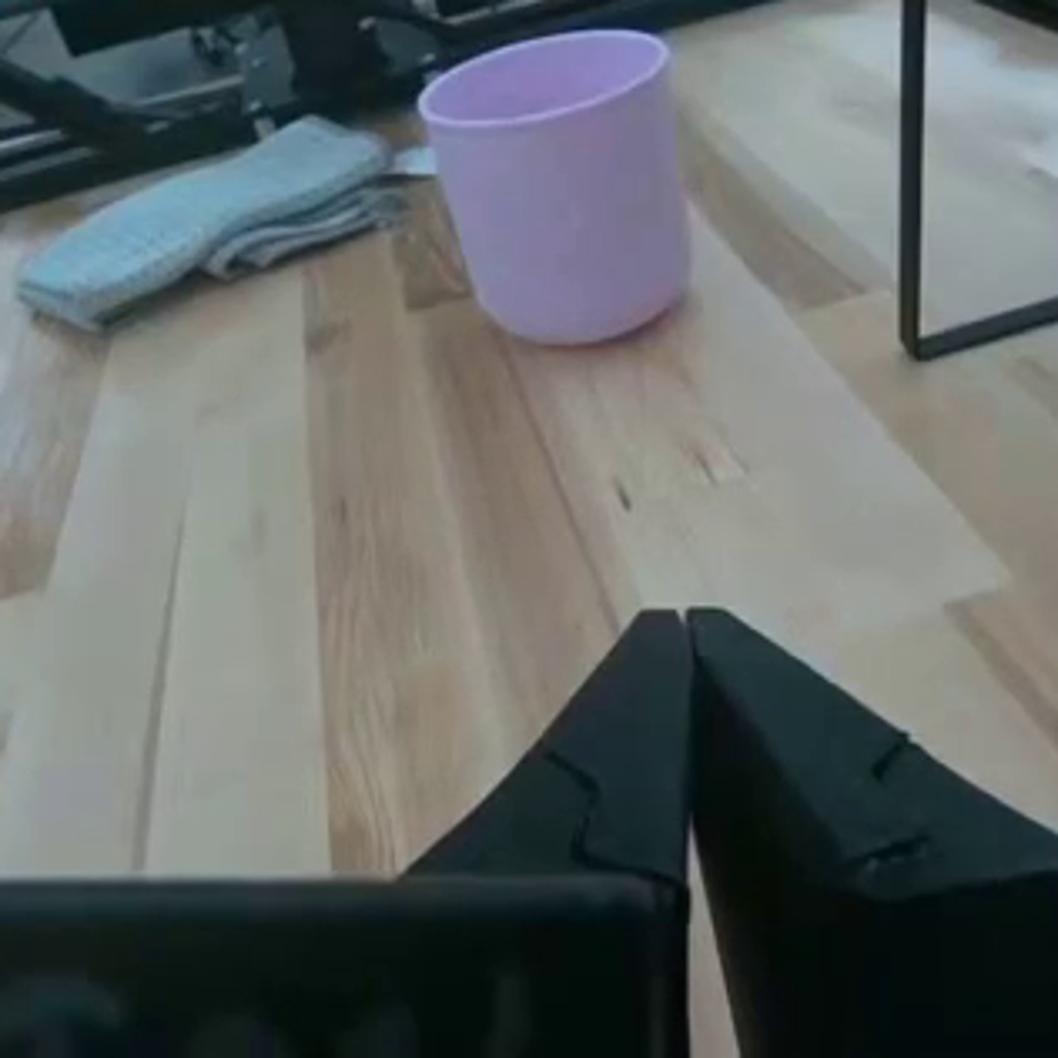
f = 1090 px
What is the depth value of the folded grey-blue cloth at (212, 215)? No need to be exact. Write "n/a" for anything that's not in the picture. 51 centimeters
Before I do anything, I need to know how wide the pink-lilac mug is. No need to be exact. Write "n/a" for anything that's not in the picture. 8 centimeters
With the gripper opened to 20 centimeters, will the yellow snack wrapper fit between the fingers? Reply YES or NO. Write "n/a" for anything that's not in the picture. n/a
